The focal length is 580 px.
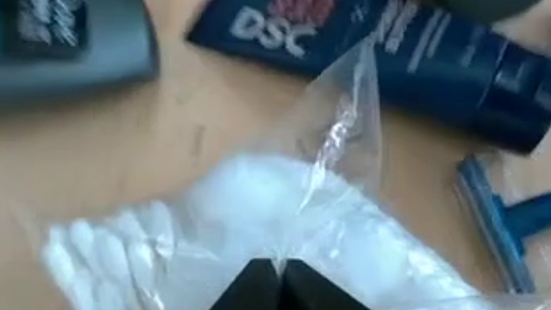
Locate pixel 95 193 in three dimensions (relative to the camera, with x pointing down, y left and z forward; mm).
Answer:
(10, 47, 150)

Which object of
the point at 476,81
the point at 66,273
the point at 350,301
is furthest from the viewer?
the point at 476,81

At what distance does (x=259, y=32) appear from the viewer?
0.172 meters

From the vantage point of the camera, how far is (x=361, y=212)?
15.5 cm

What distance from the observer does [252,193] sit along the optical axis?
153 mm

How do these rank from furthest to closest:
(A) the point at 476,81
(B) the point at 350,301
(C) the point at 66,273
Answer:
(A) the point at 476,81, (C) the point at 66,273, (B) the point at 350,301

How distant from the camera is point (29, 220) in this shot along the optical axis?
0.143m

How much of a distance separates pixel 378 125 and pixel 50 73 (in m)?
0.089

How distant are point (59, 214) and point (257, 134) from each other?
58 millimetres

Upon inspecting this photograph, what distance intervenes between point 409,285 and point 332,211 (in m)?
0.027

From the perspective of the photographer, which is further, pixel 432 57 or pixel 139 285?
pixel 432 57

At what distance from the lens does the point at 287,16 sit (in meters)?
0.174

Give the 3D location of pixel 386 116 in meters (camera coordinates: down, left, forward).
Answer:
(-0.011, -0.032, 0.176)

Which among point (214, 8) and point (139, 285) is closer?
point (139, 285)

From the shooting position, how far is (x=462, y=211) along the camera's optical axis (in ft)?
0.549

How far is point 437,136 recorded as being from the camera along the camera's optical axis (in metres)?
0.176

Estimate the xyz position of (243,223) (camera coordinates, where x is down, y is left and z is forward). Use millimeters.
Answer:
(18, 8, 149)

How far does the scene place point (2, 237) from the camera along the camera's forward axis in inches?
5.51

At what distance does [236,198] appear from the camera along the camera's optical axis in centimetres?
15.2

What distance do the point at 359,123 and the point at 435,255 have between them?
0.135ft

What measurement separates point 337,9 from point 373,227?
64mm

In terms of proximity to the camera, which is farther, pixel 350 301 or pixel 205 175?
pixel 205 175

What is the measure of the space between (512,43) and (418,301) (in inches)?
2.92
